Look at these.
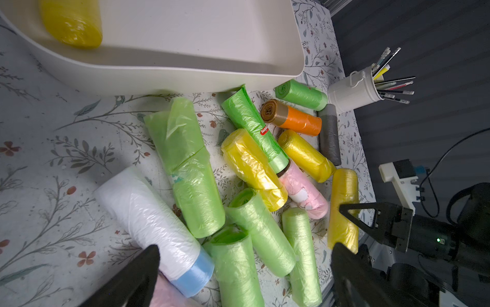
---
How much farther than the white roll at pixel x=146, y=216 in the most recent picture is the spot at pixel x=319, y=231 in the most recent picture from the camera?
My estimate is 230 mm.
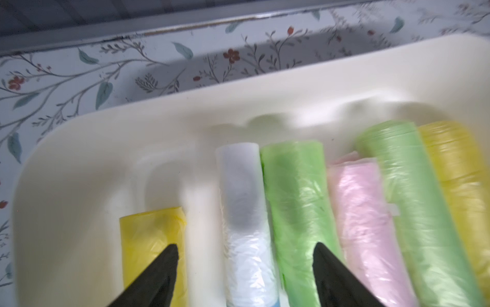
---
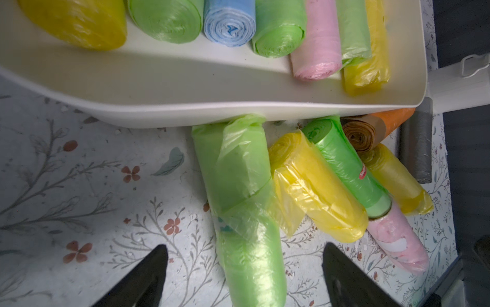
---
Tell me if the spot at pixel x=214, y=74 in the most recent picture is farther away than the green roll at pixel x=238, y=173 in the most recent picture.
Yes
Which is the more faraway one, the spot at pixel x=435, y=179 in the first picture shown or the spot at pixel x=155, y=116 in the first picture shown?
The spot at pixel x=435, y=179 in the first picture shown, it's more distant.
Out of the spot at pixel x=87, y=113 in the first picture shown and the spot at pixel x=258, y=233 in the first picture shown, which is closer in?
The spot at pixel x=87, y=113 in the first picture shown, by the look of it.
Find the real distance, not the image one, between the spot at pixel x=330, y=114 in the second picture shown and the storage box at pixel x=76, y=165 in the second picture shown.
Around 236 mm, point to point.
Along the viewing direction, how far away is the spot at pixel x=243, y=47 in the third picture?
I'd say 175 mm.
